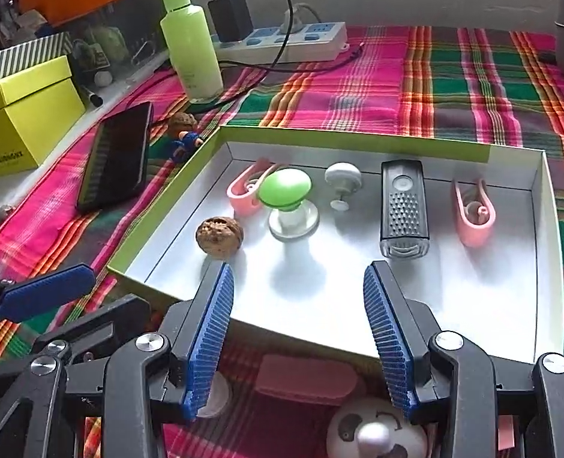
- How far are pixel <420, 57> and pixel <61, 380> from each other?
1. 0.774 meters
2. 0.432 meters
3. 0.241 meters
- 2
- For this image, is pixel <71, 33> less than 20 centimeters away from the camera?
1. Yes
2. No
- 2
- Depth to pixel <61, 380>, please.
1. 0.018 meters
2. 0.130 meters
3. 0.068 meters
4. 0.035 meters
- 3
